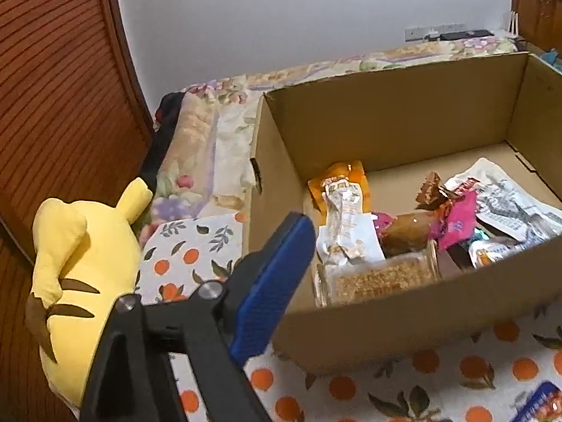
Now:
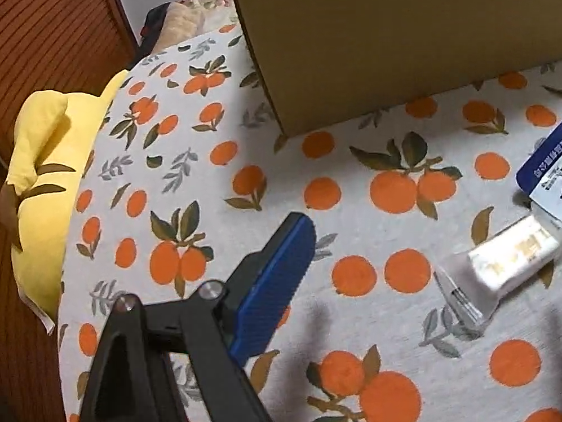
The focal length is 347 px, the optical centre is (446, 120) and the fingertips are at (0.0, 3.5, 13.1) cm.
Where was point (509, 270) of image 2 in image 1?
out of view
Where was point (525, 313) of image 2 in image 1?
out of view
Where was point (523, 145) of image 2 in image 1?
[507, 399]
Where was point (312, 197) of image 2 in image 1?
out of view
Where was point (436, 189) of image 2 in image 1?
out of view
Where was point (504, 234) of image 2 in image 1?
out of view
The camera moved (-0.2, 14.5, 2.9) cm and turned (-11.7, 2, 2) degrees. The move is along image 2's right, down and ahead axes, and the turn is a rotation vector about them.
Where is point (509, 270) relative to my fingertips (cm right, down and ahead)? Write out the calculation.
In image 1: out of view, so can't triangulate
Depth by eye ~ 13.1 cm
Right of the camera ~ 2.6 cm
Down from the camera ~ 6.1 cm
Offset = (right, down, depth) - fingertips = (2.6, 6.1, 13.1) - (0.0, 3.5, 13.1) = (2.6, 2.6, 0.0) cm
Would closing now pinch that exact spot? no
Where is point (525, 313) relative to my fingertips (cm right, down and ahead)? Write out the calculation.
In image 1: out of view, so can't triangulate
Depth by eye ~ 13.0 cm
Right of the camera ~ 3.4 cm
Down from the camera ~ 8.3 cm
Offset = (right, down, depth) - fingertips = (3.4, 8.3, 13.0) - (0.0, 3.5, 13.1) = (3.4, 4.8, -0.1) cm
Would closing now pinch that exact spot? no
